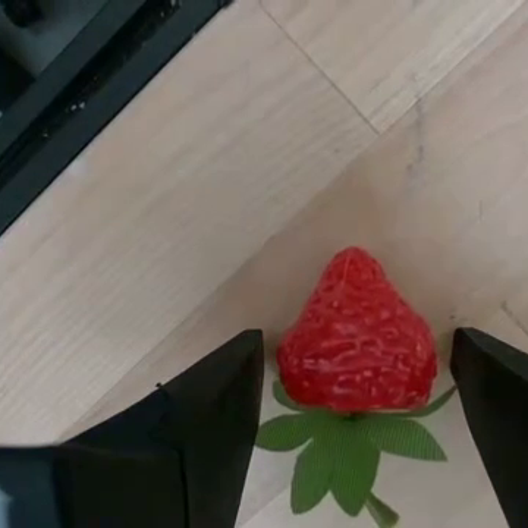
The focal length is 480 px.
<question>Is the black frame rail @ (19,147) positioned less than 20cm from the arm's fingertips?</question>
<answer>yes</answer>
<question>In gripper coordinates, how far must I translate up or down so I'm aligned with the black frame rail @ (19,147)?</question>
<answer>up: 4.3cm</answer>
